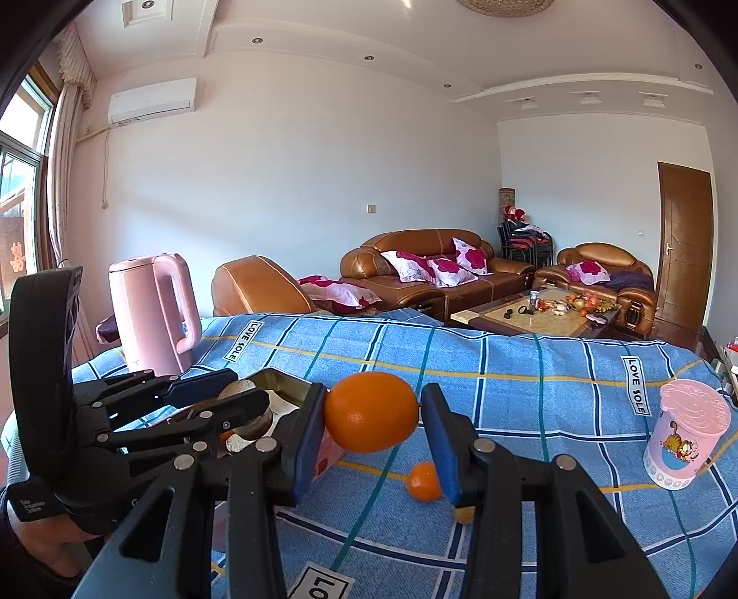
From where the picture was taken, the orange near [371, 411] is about 0.1 m away.
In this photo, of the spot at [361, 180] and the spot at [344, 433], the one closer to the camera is the spot at [344, 433].
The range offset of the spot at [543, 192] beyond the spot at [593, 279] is 0.9 m.
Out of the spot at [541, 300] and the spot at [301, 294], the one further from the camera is the spot at [541, 300].
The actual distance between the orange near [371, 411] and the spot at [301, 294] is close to 1.2 m.
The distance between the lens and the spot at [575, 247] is 2.9 m.
